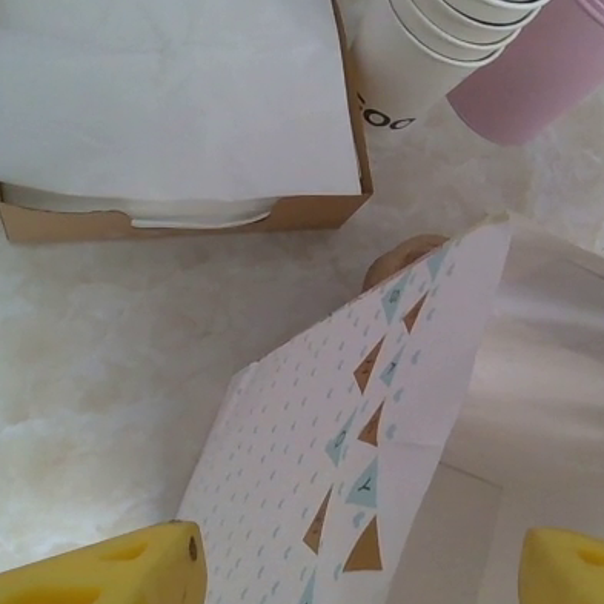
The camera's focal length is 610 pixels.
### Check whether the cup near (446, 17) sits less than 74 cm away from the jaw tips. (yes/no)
yes

